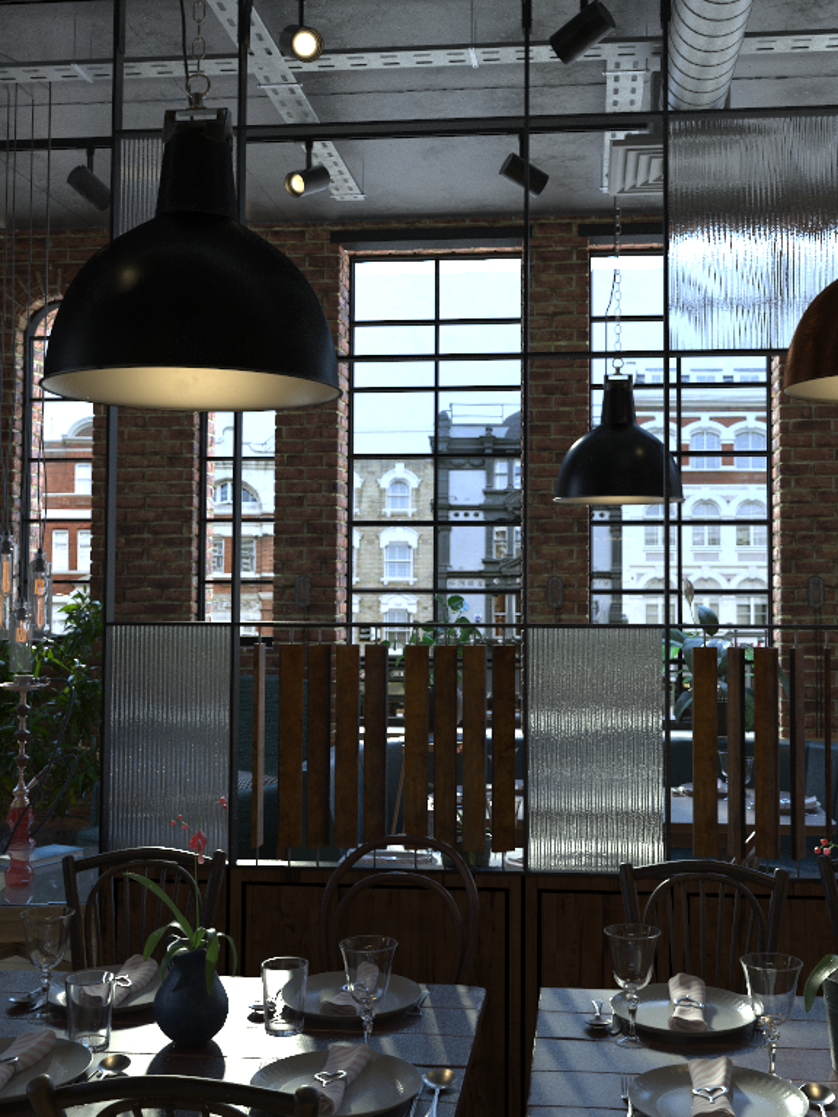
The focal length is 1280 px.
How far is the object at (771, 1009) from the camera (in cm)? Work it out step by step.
Opposite edges: (746, 954), (775, 1073)
True span ~ 19.7 cm
Span in the image = sqrt((775 - 746)**2 + (1073 - 954)**2) = 122 px
Distance from the camera = focal length * true span / span in the image = 1280 * 19.7 / 122 = 206.7 cm
